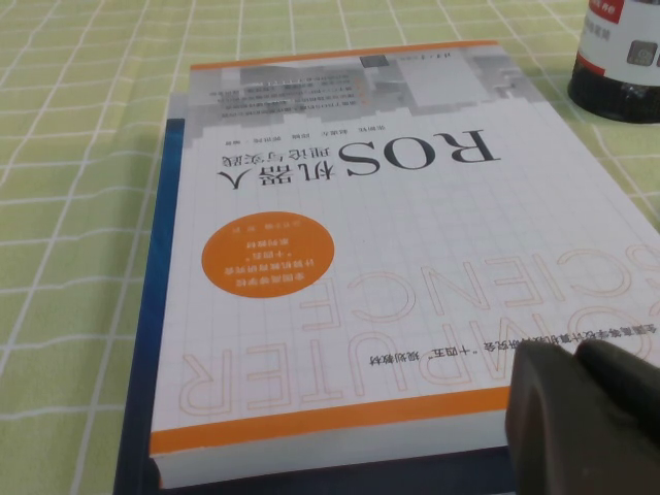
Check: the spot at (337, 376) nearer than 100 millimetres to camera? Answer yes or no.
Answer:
no
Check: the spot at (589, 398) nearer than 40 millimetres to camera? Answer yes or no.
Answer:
no
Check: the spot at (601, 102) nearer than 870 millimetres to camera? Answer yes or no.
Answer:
yes
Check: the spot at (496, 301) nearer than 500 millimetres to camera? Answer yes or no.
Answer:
yes
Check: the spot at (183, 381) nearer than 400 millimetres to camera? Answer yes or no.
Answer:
yes
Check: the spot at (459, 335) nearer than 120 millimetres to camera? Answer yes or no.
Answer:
no
